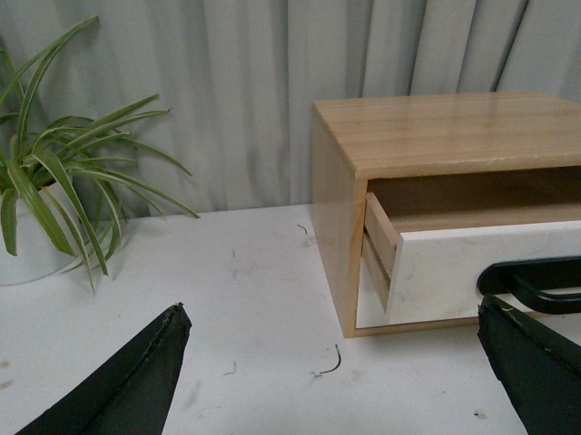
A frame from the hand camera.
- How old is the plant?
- I can't tell the plant's age from this photo.
- What's the depth to the spot at pixel (332, 388)?
- The spot at pixel (332, 388) is at a depth of 359mm.
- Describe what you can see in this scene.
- A wooden box with a partly open white-fronted drawer sits on a worn white surface, and the drawer has a black handle. A green leafy plant in a white pot stands on the left, with a pale grey curtain behind. Two dark gripper fingers reach in from the lower left and right edges.
